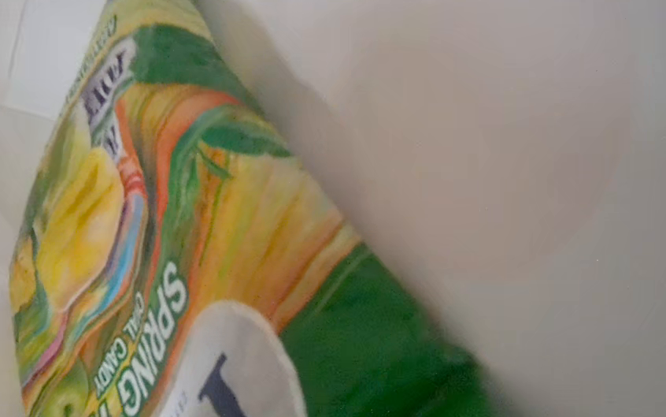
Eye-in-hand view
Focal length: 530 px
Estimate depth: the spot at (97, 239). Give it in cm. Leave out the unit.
12.5
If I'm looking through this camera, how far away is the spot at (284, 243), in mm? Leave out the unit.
91
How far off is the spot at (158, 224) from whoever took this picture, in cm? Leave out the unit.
10.9
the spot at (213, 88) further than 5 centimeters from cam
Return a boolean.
True
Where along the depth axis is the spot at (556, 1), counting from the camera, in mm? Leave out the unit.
98
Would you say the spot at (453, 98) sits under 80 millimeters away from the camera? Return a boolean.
False
